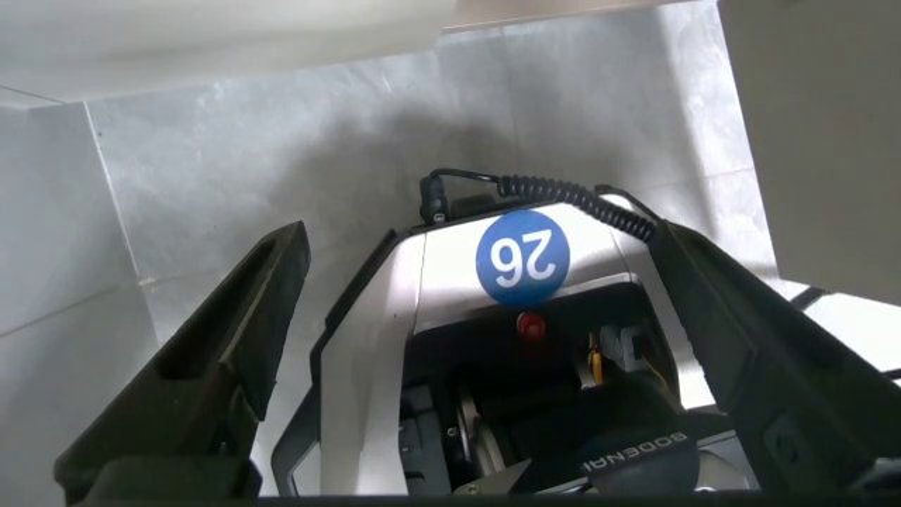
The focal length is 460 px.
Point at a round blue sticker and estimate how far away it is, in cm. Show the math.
Pixel: (524, 245)
Edge pixels: (523, 210), (523, 304)
Span in the image = 304 - 210 = 94 px
True span ≈ 9.5 cm
Depth = focal length × true span / span in the image = 460 × 9.5 / 94 = 46.5 cm
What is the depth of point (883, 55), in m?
0.45
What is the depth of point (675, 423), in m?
0.33
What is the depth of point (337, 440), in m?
0.47
